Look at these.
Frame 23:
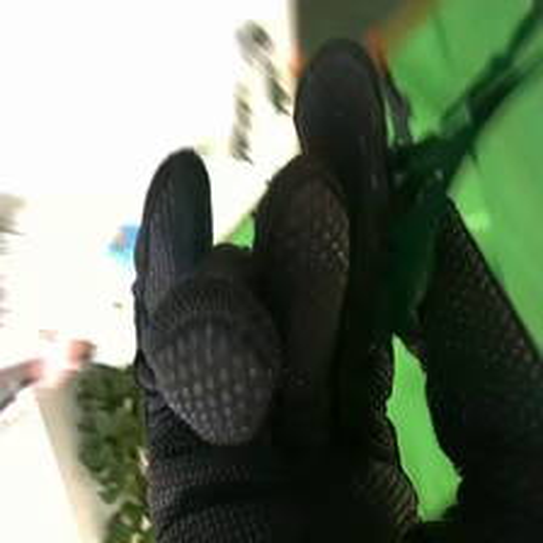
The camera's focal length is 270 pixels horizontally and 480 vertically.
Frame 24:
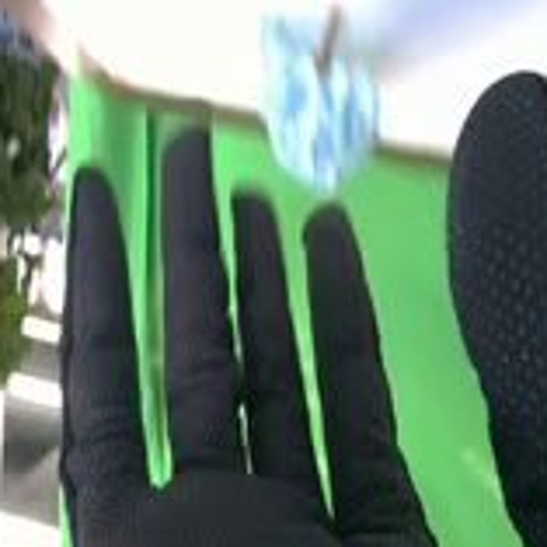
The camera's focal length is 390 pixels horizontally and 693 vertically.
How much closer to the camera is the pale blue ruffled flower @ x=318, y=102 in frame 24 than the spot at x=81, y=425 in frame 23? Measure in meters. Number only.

2.43

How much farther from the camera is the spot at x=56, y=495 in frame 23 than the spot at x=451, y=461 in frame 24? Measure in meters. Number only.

1.20

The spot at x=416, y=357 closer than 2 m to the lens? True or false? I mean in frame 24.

True.

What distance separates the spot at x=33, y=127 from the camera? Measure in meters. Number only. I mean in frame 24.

2.30

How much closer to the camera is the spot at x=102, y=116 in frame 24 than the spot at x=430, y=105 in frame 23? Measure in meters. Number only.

0.20

